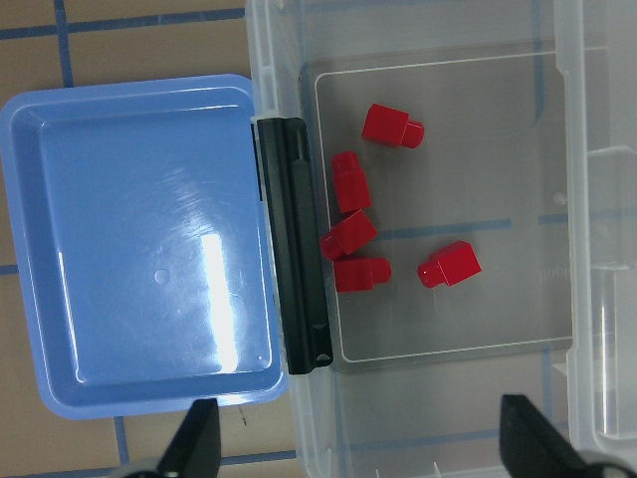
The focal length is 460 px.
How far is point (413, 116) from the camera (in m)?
0.48
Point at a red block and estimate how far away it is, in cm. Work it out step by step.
Location: (452, 264)
Opposite edges: (421, 280), (474, 253)
Size in the image = √((474 − 421)² + (280 − 253)²) = 59 px
Physical size ≈ 5.8 cm
Depth = focal length × physical size ÷ size in the image = 460 × 5.8 ÷ 59 = 45.2 cm
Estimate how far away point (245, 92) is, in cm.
45.1
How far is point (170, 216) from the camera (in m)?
0.49
